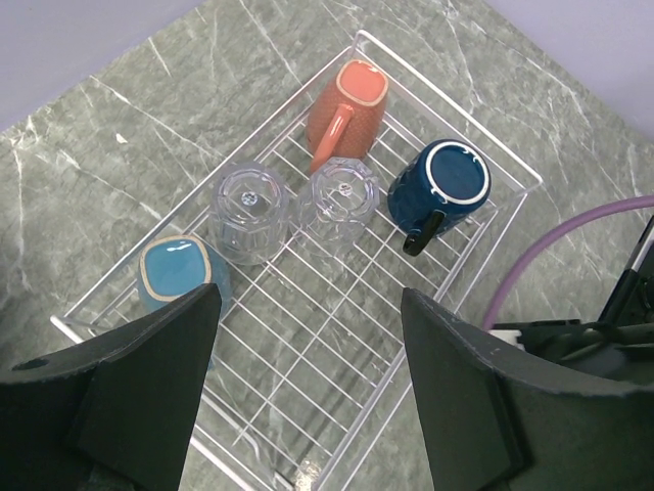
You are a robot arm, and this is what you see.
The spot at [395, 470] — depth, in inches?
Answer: The depth is 17.2 in.
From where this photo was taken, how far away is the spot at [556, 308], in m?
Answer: Roughly 0.537 m from the viewpoint.
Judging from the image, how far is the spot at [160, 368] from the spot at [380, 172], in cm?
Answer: Best guess: 47.1 cm.
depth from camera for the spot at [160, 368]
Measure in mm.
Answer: Roughly 99 mm.
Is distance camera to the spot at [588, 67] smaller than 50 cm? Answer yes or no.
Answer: No
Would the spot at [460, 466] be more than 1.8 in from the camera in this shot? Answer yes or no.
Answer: Yes
